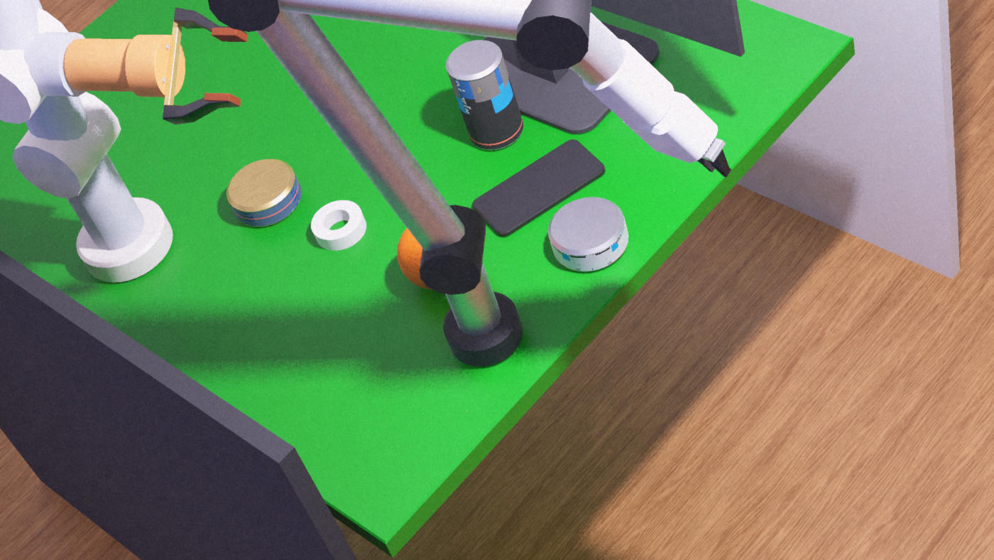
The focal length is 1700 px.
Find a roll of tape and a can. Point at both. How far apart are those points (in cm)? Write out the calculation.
Roll of tape: pixel (343, 234), depth ≈ 195.7 cm
Can: pixel (588, 234), depth ≈ 184.7 cm
Gap across the image ≈ 27.5 cm
Depth gap = 195.7 - 184.7 = 11.0 cm
Total distance = √(gap across the image² + depth gap²) = √(27.5² + 11.0²) = 29.6 cm
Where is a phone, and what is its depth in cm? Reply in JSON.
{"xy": [538, 187], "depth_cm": 194.7}
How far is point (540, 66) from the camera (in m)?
1.458
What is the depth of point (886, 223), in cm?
251.7
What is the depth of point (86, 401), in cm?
191.6
